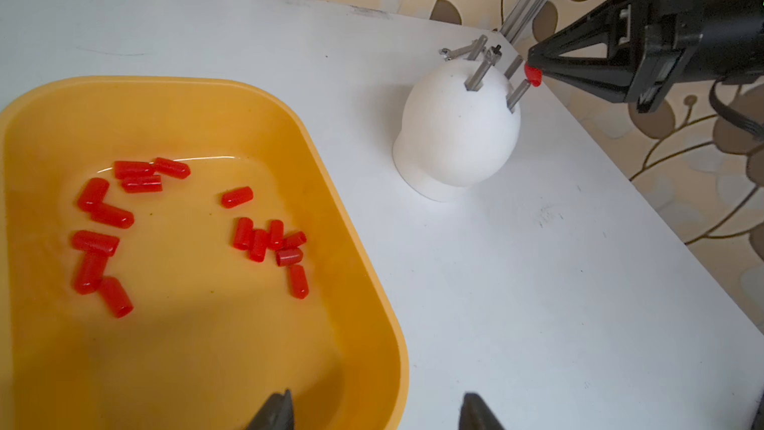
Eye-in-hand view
**Question:** right shift needed to reach the yellow tray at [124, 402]? (yes/no)
**Answer:** No

**Question:** How far must I push the gripper forward so the fingertips line up with the yellow tray (cm)? Tell me briefly.
**Answer:** The yellow tray: 5.7 centimetres.

